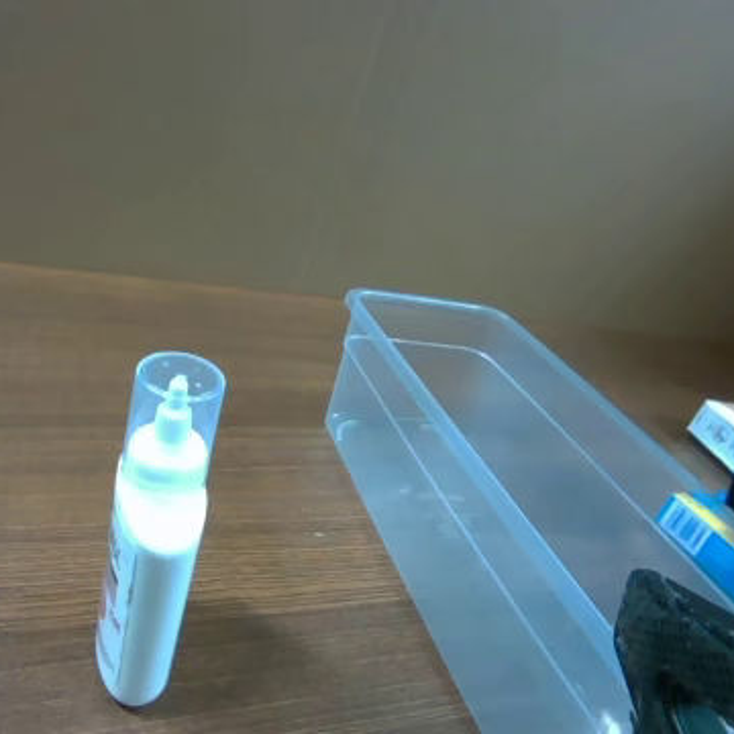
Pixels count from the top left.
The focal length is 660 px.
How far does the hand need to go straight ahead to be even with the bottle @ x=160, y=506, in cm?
10.2

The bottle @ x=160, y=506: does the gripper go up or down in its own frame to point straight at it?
down

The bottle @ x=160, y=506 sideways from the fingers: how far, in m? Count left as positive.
0.046

